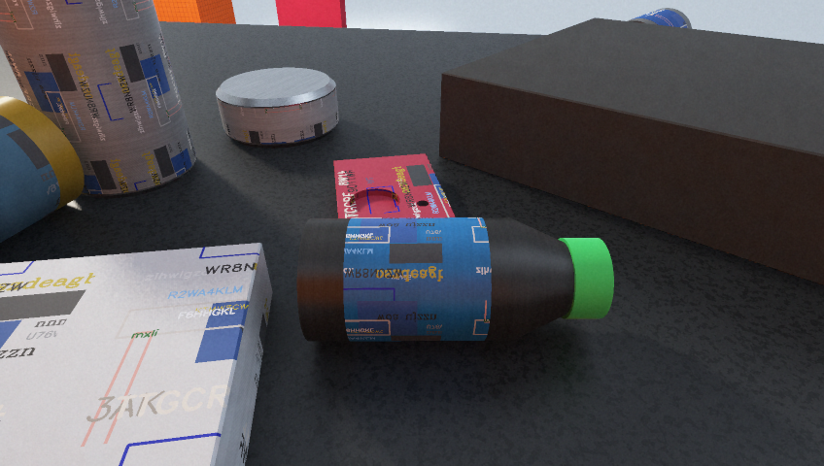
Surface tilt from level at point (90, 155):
90 degrees
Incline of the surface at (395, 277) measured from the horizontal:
49 degrees
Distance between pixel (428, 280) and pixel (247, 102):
21.9 cm
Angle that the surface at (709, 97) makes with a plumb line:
90 degrees
